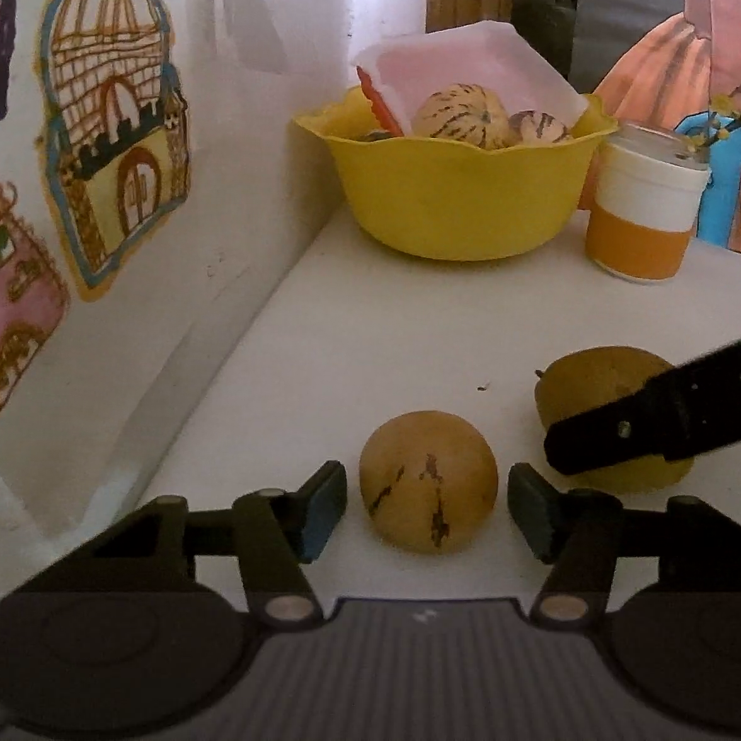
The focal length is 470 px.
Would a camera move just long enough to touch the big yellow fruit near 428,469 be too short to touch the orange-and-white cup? yes
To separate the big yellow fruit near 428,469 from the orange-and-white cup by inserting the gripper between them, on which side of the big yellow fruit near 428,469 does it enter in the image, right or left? right
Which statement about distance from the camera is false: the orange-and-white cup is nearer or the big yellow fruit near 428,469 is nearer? the orange-and-white cup is nearer
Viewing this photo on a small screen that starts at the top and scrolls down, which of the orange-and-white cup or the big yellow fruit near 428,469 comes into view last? the big yellow fruit
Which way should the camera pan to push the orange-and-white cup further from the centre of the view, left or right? left
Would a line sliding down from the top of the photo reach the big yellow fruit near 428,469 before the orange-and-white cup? no
